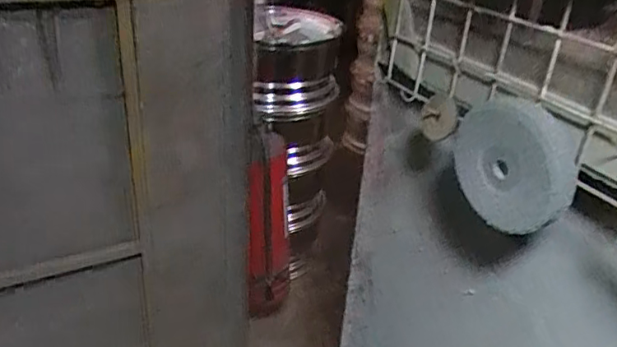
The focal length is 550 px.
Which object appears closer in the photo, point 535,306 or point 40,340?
point 535,306

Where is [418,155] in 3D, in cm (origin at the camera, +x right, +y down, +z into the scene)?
(13.9, -2.2, 69.8)

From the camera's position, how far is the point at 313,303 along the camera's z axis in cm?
193.3

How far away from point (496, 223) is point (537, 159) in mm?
83

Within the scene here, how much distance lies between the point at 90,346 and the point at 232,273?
38.7 cm

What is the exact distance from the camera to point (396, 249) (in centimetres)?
77.7

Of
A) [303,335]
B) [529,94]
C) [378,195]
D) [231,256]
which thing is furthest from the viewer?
[303,335]

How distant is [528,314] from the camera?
590 mm

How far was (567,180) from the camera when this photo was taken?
46.1 cm

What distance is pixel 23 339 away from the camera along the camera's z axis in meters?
1.25

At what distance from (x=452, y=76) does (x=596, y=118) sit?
17.5 cm

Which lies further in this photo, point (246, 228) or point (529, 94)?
point (246, 228)

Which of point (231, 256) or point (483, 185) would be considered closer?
point (483, 185)

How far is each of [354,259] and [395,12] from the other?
385 mm

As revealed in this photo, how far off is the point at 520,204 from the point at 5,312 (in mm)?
1121

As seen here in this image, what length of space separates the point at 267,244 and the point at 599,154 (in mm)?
1129

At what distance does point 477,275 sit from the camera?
64.3 cm

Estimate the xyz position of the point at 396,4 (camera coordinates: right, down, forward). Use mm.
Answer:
(104, -198, 646)

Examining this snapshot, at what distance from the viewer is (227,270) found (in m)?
1.40

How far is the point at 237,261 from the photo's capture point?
4.609 feet

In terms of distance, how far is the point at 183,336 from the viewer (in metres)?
1.46

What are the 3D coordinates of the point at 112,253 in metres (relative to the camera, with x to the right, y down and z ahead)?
(-0.450, 0.184, 1.261)

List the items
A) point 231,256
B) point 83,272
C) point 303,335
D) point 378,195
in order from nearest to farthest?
point 378,195, point 83,272, point 231,256, point 303,335
